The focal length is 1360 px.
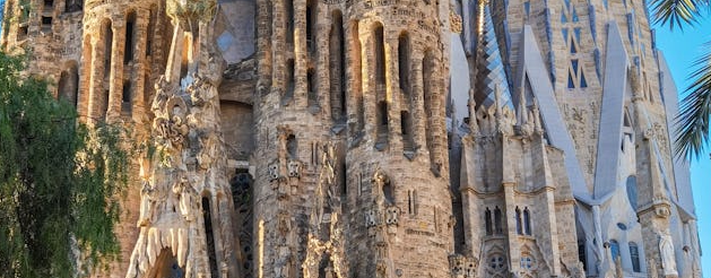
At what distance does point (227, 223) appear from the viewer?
2686 centimetres

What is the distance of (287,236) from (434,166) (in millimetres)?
3418

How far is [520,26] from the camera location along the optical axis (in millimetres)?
38358

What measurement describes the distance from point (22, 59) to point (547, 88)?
22.9 meters

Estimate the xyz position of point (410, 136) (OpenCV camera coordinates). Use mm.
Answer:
(1117, -56, 27652)

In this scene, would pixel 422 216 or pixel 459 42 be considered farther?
pixel 459 42

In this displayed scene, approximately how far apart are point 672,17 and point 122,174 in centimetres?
719

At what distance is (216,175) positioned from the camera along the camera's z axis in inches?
1072

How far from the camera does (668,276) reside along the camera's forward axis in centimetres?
3108

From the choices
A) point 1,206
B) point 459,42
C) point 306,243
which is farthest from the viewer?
point 459,42

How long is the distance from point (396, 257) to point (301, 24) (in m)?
5.83

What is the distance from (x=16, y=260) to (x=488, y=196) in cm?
1735

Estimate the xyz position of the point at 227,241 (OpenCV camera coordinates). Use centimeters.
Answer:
(-252, 202, 2673)

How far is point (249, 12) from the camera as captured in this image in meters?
32.3

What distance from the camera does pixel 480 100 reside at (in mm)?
33986

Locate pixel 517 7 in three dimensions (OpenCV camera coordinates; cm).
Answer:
(454, -371, 3877)

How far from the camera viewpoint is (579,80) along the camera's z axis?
37.5 meters

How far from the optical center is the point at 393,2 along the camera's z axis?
28664 mm

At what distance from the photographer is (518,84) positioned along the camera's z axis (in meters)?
35.9

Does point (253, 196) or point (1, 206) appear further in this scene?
point (253, 196)

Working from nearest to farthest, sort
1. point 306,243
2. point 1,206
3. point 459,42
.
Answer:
1. point 1,206
2. point 306,243
3. point 459,42

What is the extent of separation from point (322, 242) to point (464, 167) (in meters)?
4.92
